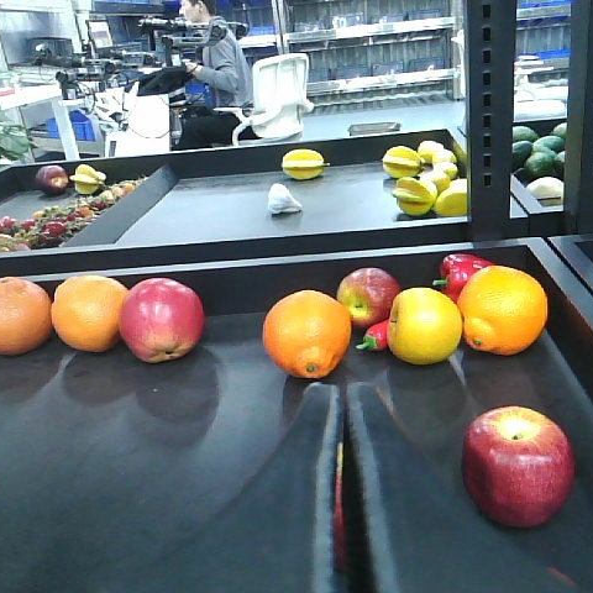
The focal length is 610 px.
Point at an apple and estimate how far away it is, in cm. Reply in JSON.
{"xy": [518, 460], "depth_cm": 41.8}
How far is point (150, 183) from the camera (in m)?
1.439
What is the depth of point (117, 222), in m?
1.229
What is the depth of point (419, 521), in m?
0.072
